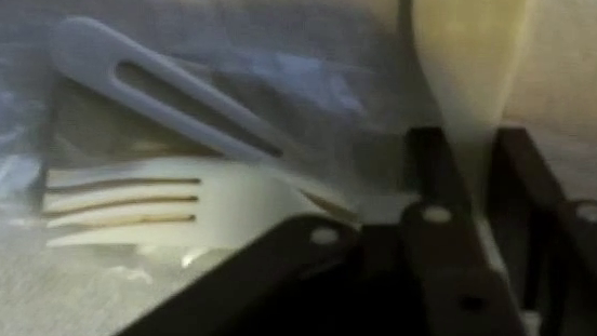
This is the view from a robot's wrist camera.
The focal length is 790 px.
Question: Depth to point (x=1, y=84), please. Answer in a sentence.
Answer: The depth at point (x=1, y=84) is 5.5 in.

Question: Depth of point (x=27, y=49) from the viewer? Answer in a sentence.
Answer: The depth at point (x=27, y=49) is 5.4 in.

Question: Distance between point (x=18, y=186) and point (x=27, y=49) please
Answer in a sentence.
Answer: Measured in 3D, the distance from point (x=18, y=186) to point (x=27, y=49) is 1.1 in.

Question: Can you tell if point (x=22, y=297) is more than 15 in away from the camera?
Answer: No.

Question: Tell me if point (x=18, y=186) is beyond 3 in from the camera.
Answer: Yes.

Question: Please identify which of point (x=416, y=146) and point (x=583, y=0) is nearest the camera. Answer in a sentence.
Answer: Between point (x=416, y=146) and point (x=583, y=0), the one more in the foreground is point (x=583, y=0).

Question: depth from camera for point (x=471, y=166)
Answer in a sentence.
Answer: The depth of point (x=471, y=166) is 5.9 in.

